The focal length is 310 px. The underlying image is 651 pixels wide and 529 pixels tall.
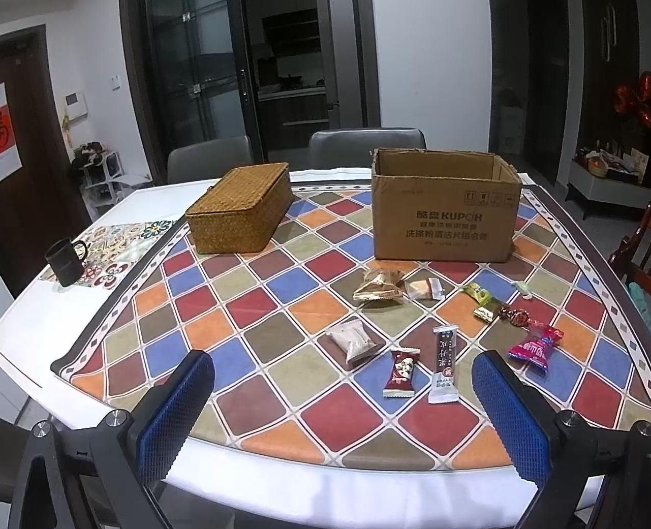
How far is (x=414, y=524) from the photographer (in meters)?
0.198

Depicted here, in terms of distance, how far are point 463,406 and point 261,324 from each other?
28.6cm

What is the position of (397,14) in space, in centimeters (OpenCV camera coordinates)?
(32.5, -120.3, 112.2)

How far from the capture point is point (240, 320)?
44.2 centimetres

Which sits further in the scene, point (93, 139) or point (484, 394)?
point (93, 139)

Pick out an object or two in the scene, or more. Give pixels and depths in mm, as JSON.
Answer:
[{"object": "pale packet", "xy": [426, 287], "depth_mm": 436}]

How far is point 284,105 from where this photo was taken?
3309 mm

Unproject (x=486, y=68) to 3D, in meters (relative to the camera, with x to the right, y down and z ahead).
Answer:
(0.793, -0.989, 1.187)

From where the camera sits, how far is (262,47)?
3.084 m

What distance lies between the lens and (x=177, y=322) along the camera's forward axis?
453mm

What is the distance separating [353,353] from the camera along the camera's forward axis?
1.137 ft

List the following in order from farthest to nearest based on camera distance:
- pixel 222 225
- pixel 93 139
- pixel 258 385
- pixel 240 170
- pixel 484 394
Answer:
1. pixel 93 139
2. pixel 240 170
3. pixel 222 225
4. pixel 258 385
5. pixel 484 394

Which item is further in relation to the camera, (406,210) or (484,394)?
(406,210)

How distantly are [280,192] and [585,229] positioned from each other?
230.5 centimetres

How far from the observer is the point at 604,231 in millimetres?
1670

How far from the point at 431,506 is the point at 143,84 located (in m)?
2.350

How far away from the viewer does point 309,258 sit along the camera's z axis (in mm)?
550

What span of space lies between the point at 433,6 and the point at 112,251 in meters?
1.655
